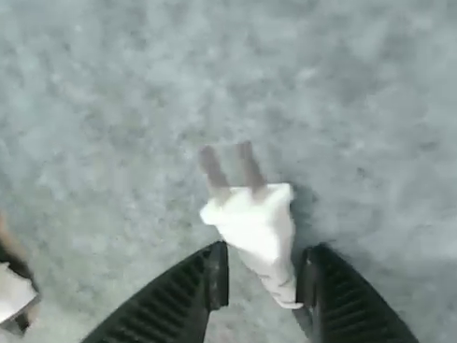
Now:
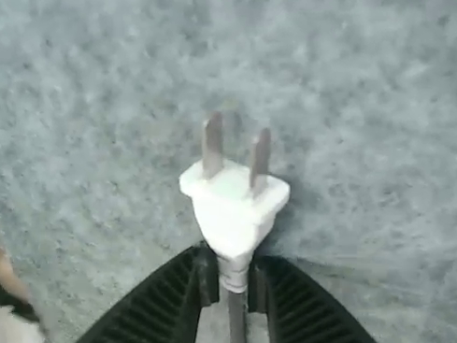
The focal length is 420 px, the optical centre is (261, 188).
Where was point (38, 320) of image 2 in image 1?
[32, 278]
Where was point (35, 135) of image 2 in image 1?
[20, 110]
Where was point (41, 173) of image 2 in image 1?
[27, 144]
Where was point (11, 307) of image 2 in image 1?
[7, 264]
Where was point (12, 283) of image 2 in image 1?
[10, 243]
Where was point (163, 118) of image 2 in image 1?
[119, 101]
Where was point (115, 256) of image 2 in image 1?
[89, 223]
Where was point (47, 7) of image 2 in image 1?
out of view
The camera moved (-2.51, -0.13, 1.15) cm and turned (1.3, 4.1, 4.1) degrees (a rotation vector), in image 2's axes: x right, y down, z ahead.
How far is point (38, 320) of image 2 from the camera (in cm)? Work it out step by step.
In image 1: (32, 278)
Lens distortion: small
Corrected for the turn = (32, 278) rotated by (-1.3, -4.1, -4.1) degrees = (-2, 310)
Disparity in x = -2 - 38 = -40 px
Pixels from centre = -2 - 261 = -263 px
Depth = (focal length * move right - pixels from centre * move ahead) / disparity = (420 * (-2.51) - (-263) * 1.15) / (-40) = (-1054.2 - (-302.45)) / (-40) = -751.75 / (-40) = 18.8 cm
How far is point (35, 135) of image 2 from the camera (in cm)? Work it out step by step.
In image 1: (20, 110)
Lens distortion: small
Corrected for the turn = (20, 110) rotated by (-1.3, -4.1, -4.1) degrees = (-26, 136)
Disparity in x = -26 - 35 = -61 px
Pixels from centre = -26 - 261 = -287 px
Depth = (focal length * move right - pixels from centre * move ahead) / disparity = (420 * (-2.51) - (-287) * 1.15) / (-61) = (-1054.2 - (-330.05)) / (-61) = -724.15 / (-61) = 11.9 cm
